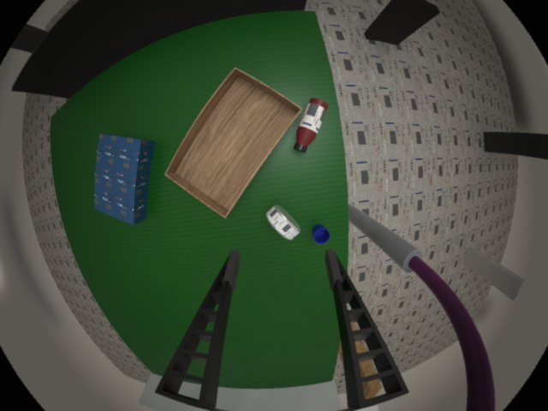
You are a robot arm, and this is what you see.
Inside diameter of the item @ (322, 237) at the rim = 3.8cm
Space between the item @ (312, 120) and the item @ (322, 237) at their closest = 18.2cm
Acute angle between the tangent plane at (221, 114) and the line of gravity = 90 degrees
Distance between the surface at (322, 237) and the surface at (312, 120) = 29.0cm
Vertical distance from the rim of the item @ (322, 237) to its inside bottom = 3.7cm
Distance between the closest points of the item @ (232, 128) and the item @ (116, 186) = 8.0cm
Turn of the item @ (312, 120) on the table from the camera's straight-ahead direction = 24 degrees
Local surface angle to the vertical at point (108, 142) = 90 degrees
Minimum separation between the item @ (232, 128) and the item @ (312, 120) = 0.8cm
